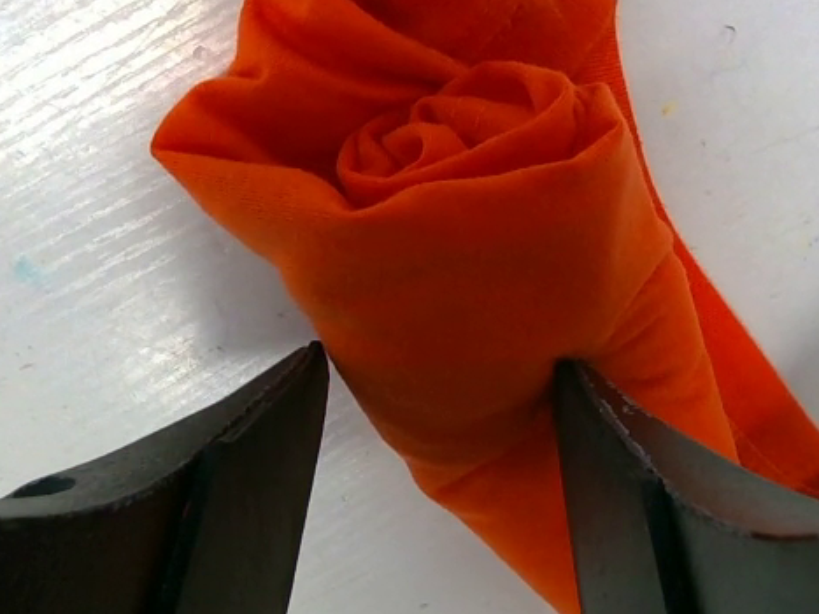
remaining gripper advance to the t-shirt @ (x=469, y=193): 0.7 cm.
